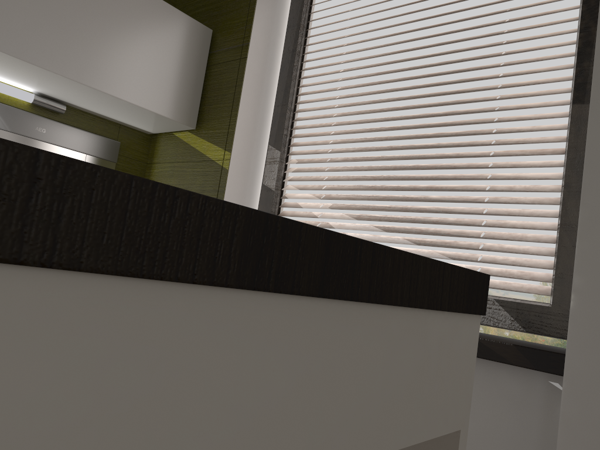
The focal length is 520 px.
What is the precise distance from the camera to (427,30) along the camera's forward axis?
11.3 metres

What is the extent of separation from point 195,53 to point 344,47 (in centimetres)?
939

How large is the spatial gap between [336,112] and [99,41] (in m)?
9.24

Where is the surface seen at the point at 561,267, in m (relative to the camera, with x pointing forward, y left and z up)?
(1.34, -0.67, -0.11)

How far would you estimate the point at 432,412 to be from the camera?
1.88 ft

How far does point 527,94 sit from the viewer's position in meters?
1.52

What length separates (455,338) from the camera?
0.61 meters

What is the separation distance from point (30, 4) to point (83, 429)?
68.6 inches

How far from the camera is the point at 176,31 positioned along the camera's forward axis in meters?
2.05

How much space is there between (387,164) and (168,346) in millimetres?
10867

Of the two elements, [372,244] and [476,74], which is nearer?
[372,244]

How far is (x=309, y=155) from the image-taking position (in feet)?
34.8

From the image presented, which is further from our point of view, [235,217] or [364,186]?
[364,186]

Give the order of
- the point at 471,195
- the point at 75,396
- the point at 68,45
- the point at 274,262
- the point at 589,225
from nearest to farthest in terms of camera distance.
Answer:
1. the point at 75,396
2. the point at 274,262
3. the point at 589,225
4. the point at 68,45
5. the point at 471,195

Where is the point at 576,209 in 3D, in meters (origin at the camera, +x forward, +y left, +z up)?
(1.34, -0.71, 0.04)

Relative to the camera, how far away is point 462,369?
0.63 m

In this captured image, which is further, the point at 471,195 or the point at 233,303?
the point at 471,195

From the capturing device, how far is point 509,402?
122 cm

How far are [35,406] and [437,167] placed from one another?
1.53 m

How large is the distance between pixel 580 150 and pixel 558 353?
56 cm

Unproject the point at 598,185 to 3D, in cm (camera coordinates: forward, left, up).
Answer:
(108, -62, 8)

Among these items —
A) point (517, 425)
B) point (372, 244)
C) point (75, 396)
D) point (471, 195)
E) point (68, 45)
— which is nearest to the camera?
point (75, 396)

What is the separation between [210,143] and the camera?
2089 millimetres
